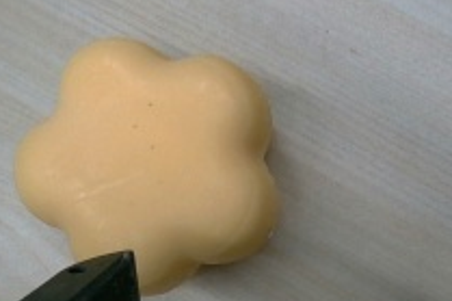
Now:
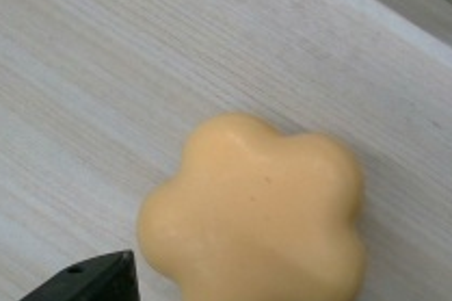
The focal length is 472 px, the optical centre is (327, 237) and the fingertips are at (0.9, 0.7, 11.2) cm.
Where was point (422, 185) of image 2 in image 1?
[342, 116]
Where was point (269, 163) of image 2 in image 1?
[151, 86]
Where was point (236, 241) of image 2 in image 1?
[119, 175]
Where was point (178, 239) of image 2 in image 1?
[56, 178]
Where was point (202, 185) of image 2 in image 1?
[78, 115]
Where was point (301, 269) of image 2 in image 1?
[193, 202]
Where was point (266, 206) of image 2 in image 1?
[150, 134]
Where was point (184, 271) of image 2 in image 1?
[68, 215]
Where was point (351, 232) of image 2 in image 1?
[253, 162]
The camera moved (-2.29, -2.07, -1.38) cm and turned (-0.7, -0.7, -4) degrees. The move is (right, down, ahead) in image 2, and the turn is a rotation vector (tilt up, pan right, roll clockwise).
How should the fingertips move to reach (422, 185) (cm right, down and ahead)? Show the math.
Same point in image 1: (342, 116)
Lens distortion: small
Without the rotation = (342, 116) rotated by (0.7, 0.7, 4) degrees = (356, 111)
Parallax in y = 111 − 185 = -74 px
Pixels from centre = 111 − 237 = -126 px
Depth = (focal length × move down − pixels from centre × move ahead) / parallax = (472 × (-2.07) − (-126) × (-1.38)) / (-74) = (-977.04 − 173.88) / (-74) = -1150.92 / (-74) = 15.6 cm
Right of the camera = (x − centre x) × depth / focal length = (422 − 327) × 15.6 / 472 = 3.1 cm
Down from the camera = (y − centre y) × depth / focal length = (185 − 237) × 15.6 / 472 = -1.7 cm
From the fingertips = (right, down, depth) − fingertips = (3.1, -1.7, 15.6) − (0.9, 0.7, 11.2) = (2.2, -2.4, 4.4) cm
Is that point where the fingertips would close? no
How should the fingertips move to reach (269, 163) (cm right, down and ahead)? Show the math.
Same point in image 1: (151, 86)
Lens distortion: small
Without the rotation = (151, 86) rotated by (0.7, 0.7, 4) degrees = (168, 69)
Parallax in x = 168 − 269 = -101 px
Pixels from centre = 168 − 327 = -159 px
Depth = (focal length × move right − pixels from centre × move ahead) / parallax = (472 × (-2.29) − (-159) × (-1.38)) / (-101) = (-1080.88 − 219.42) / (-101) = -1300.3 / (-101) = 12.9 cm
Right of the camera = (x − centre x) × depth / focal length = (269 − 327) × 12.9 / 472 = -1.6 cm
Down from the camera = (y − centre y) × depth / focal length = (163 − 237) × 12.9 / 472 = -2.0 cm
From the fingertips = (right, down, depth) − fingertips = (-1.6, -2.0, 12.9) − (0.9, 0.7, 11.2) = (-2.5, -2.7, 1.7) cm
Is that point where the fingertips would close? no
